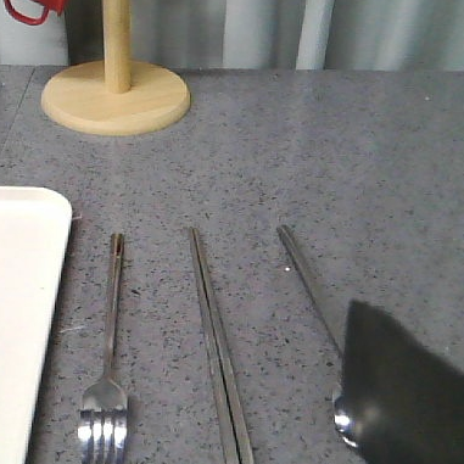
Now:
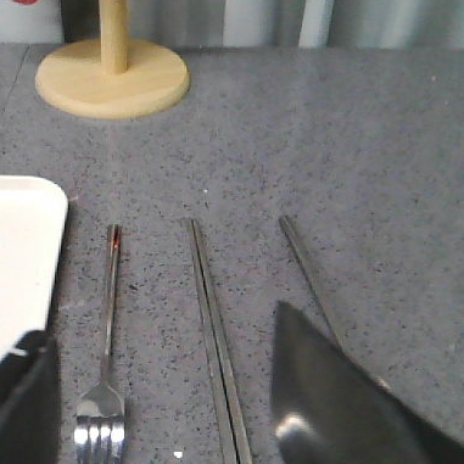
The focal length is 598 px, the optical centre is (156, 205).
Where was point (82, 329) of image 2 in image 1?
[86, 330]
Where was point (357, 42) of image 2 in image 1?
[353, 63]
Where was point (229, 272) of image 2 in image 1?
[229, 277]
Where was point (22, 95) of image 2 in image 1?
[28, 113]
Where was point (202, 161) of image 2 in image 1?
[203, 174]
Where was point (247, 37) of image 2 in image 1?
[246, 59]
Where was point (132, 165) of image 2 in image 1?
[134, 177]
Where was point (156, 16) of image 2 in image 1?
[158, 39]
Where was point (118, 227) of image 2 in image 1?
[121, 235]
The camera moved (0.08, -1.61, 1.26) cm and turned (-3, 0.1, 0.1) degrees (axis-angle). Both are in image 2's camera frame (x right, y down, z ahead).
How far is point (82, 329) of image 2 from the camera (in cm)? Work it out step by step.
Match in image 1: (86, 330)
Lens distortion: small
Without the rotation = (86, 330) rotated by (3, -0.1, -0.1) degrees = (86, 298)
Disparity in y = 298 − 329 = -31 px
Pixels from centre = 298 − 205 = 93 px
Depth = (focal length × move down − pixels from centre × move ahead) / disparity = (598 × (-1.61) − 93 × 1.26) / (-31) = (-962.78 − 117.18) / (-31) = -1079.96 / (-31) = 34.8 cm
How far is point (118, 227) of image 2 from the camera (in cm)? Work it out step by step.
Match in image 1: (121, 235)
Lens distortion: small
Without the rotation = (121, 235) rotated by (3, -0.1, -0.1) degrees = (120, 204)
Disparity in y = 204 − 227 = -23 px
Pixels from centre = 204 − 205 = -1 px
Depth = (focal length × move down − pixels from centre × move ahead) / disparity = (598 × (-1.61) − (-1) × 1.26) / (-23) = (-962.78 − (-1.26)) / (-23) = -961.52 / (-23) = 41.8 cm
